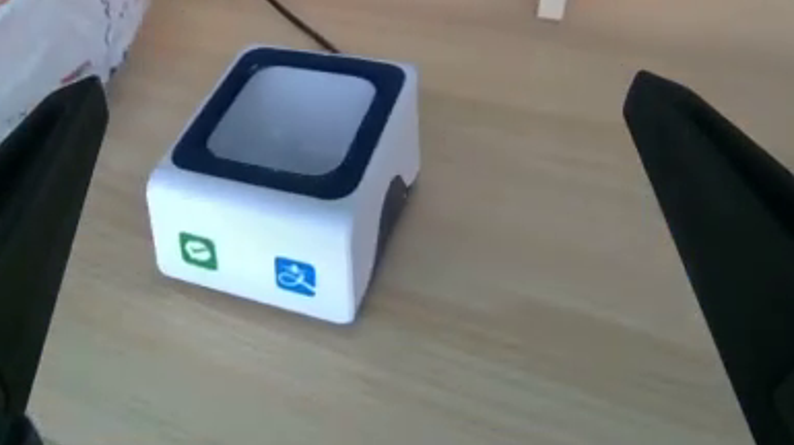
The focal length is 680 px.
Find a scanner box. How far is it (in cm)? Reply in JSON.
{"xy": [281, 184], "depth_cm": 28.0}
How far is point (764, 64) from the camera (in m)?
0.44
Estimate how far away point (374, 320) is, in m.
0.29
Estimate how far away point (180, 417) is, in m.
0.26
